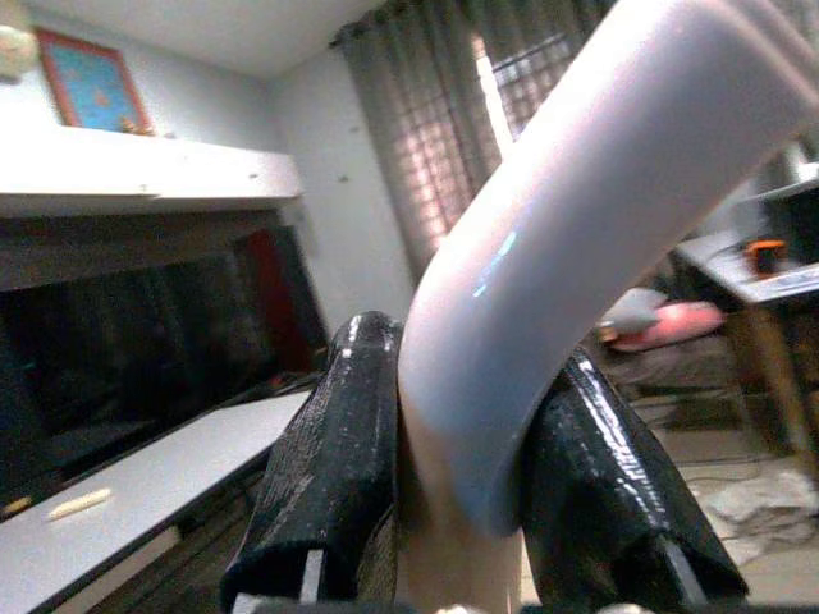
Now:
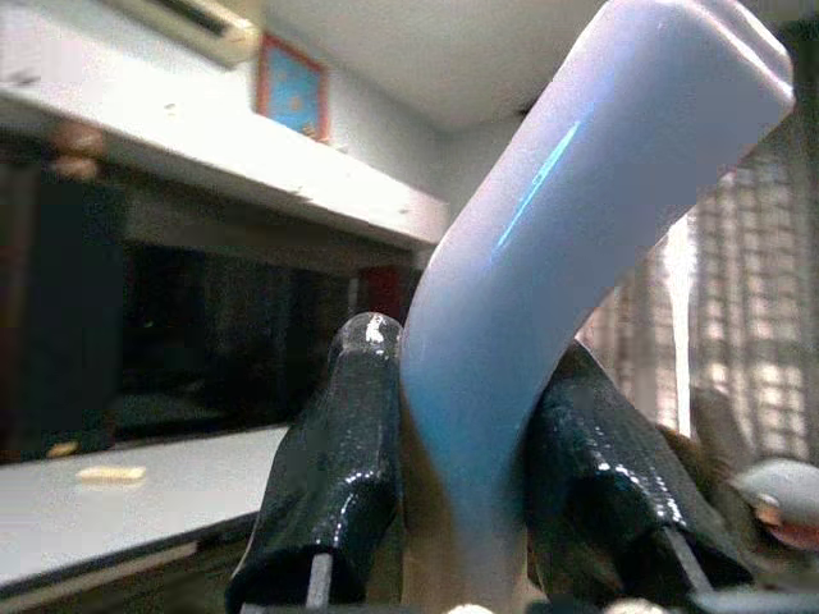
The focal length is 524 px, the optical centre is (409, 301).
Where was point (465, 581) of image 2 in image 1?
moved
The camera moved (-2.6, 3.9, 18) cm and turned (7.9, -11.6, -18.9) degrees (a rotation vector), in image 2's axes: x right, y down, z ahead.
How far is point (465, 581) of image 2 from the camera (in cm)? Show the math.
In image 1: it moved, so can't triangulate
Depth ≈ 7.3 cm
